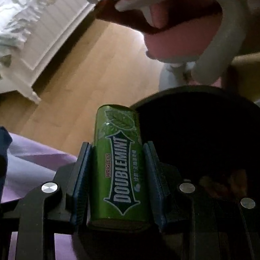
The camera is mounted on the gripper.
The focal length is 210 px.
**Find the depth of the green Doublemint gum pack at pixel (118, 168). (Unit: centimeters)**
10.0 centimeters.

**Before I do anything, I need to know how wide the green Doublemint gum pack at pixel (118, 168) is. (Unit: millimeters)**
27 millimeters.

